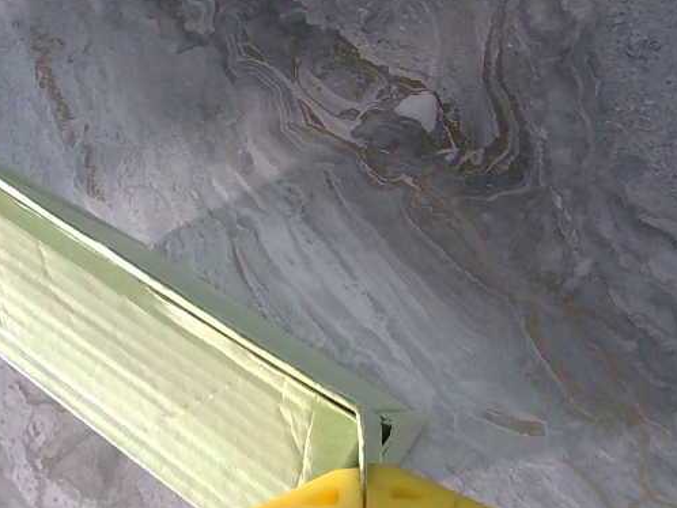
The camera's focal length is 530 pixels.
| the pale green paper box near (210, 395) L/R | left |
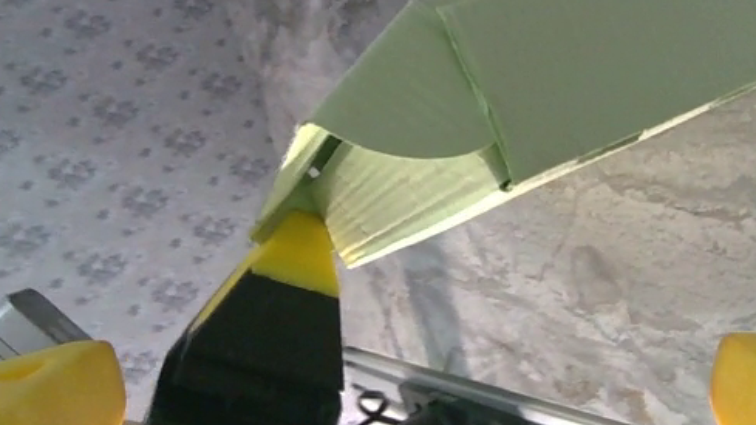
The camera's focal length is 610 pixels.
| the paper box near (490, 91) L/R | right |
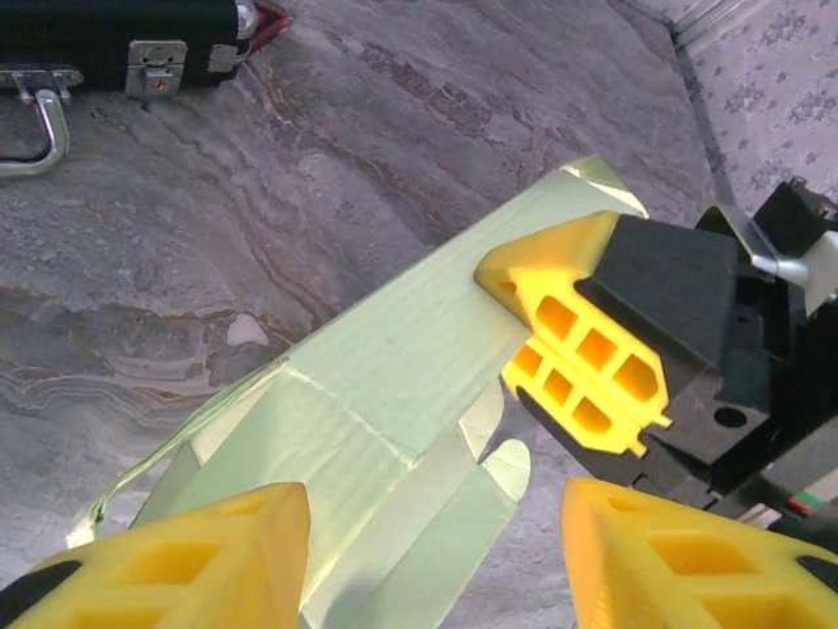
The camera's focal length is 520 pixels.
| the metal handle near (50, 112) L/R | left |
